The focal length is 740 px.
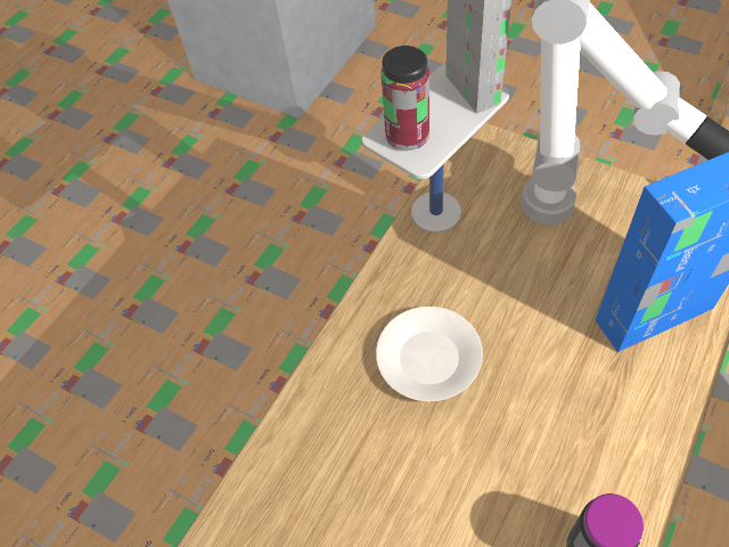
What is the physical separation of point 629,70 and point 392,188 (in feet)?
4.383

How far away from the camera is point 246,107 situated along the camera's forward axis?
2.547 meters

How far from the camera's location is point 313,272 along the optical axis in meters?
2.149

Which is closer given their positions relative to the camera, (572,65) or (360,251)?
(572,65)

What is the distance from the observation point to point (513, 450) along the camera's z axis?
986mm

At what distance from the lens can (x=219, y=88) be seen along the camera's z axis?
259.8 centimetres

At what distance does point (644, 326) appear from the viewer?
1.012 metres

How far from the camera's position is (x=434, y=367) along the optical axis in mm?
1058

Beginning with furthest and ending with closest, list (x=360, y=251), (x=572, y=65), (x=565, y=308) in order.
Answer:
(x=360, y=251), (x=565, y=308), (x=572, y=65)

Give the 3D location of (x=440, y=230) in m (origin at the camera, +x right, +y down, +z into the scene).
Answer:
(0.122, -0.069, 1.190)

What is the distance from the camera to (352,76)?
259.5 centimetres

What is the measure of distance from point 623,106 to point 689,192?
1.742 m

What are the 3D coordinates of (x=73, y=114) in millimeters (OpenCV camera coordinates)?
(-995, -544, 2587)

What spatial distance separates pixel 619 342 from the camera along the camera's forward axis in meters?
1.036

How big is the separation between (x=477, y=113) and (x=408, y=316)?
30.8 centimetres

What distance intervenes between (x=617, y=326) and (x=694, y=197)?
261 millimetres

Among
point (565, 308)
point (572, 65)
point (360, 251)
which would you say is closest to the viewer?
point (572, 65)

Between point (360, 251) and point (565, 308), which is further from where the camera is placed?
point (360, 251)

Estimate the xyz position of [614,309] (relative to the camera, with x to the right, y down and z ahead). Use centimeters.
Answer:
(34.6, 5.0, 101.2)

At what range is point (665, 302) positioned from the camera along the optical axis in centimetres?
97.5

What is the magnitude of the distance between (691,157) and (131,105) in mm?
1867

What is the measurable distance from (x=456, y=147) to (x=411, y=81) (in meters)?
0.136
